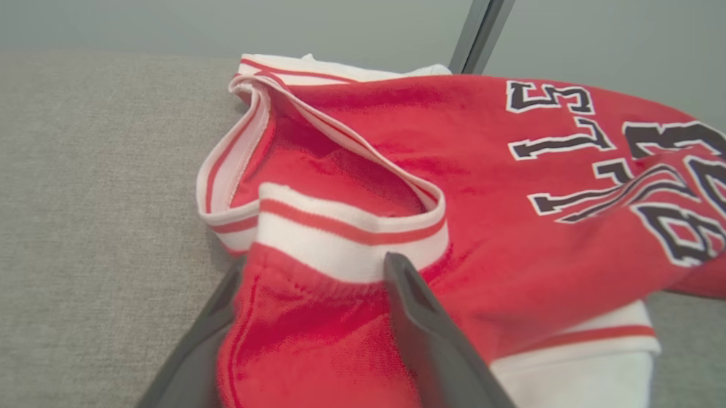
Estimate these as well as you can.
the spot at (x=509, y=183) depth from viewpoint (centimetres)	18
the spot at (x=43, y=358) observed depth (centimetres)	10
distance from the spot at (x=450, y=343) to the spot at (x=700, y=133) (centimetres)	23
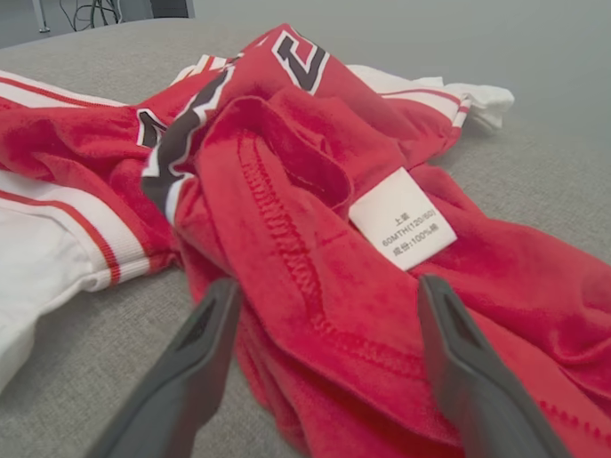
the spot at (x=84, y=209) depth from viewpoint (centimetres)	17
the spot at (x=551, y=149) observed depth (centimetres)	26
distance from the spot at (x=597, y=370) to the spot at (x=551, y=50) (centimetres)	49
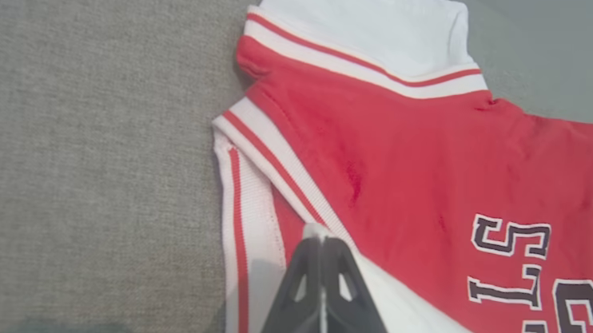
the spot at (x=566, y=320) depth from viewpoint (centimetres)	20
the spot at (x=58, y=304) observed depth (centimetres)	11
distance from the spot at (x=508, y=45) to the spot at (x=58, y=304) (centimetres)	38
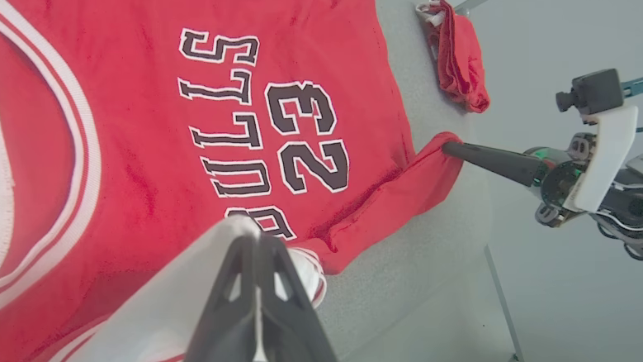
the spot at (x=77, y=237) depth from viewpoint (centimetres)	16
the spot at (x=168, y=194) observed depth (centimetres)	20
distance from the spot at (x=77, y=237) to the spot at (x=144, y=270) (centimetres)	4
